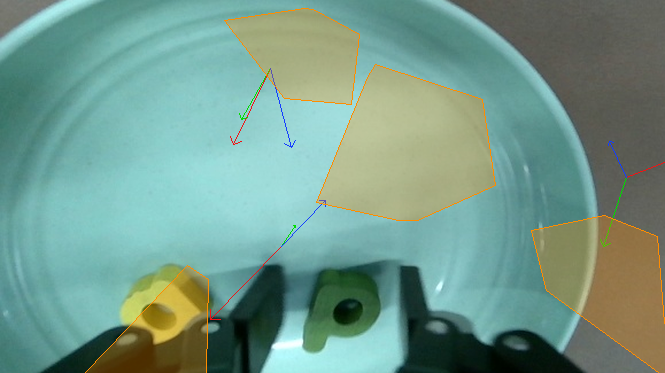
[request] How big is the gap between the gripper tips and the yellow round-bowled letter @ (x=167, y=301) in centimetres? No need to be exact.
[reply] 6cm.
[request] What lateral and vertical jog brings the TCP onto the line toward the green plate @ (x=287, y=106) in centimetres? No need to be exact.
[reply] Left by 1cm / up by 7cm.
